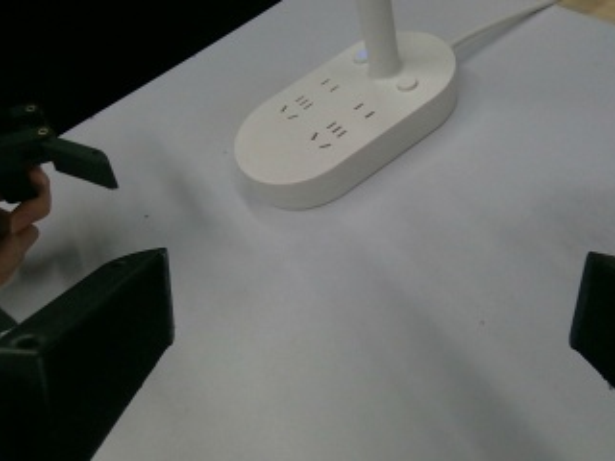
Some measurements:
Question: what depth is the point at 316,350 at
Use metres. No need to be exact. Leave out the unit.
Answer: 0.24

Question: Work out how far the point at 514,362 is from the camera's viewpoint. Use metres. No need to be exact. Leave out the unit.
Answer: 0.20

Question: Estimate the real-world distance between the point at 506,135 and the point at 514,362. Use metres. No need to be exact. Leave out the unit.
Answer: 0.16

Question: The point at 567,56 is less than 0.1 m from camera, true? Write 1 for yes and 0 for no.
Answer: 0

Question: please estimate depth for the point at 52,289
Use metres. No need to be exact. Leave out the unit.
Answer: 0.33

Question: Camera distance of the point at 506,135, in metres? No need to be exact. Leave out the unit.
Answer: 0.28

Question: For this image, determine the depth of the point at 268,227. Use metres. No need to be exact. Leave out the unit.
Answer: 0.30

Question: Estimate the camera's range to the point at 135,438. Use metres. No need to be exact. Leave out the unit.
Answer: 0.24

